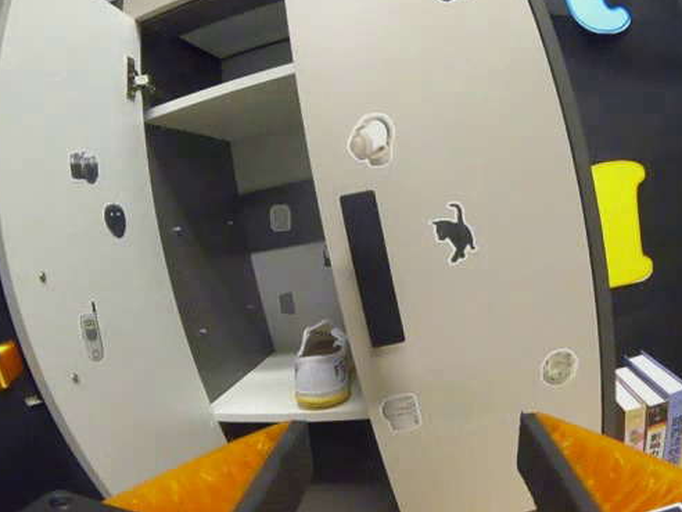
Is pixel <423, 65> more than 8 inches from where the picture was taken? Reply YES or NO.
YES
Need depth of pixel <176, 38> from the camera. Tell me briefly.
Close to 24.1 inches.
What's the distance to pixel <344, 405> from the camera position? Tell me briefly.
Roughly 20.7 inches from the viewpoint.
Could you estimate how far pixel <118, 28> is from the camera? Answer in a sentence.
The depth is 18.0 inches.
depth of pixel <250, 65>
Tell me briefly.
About 30.3 inches.
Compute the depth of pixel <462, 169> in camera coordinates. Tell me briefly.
About 16.3 inches from the camera.
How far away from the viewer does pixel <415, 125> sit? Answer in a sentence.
The camera is 16.2 inches from pixel <415, 125>.
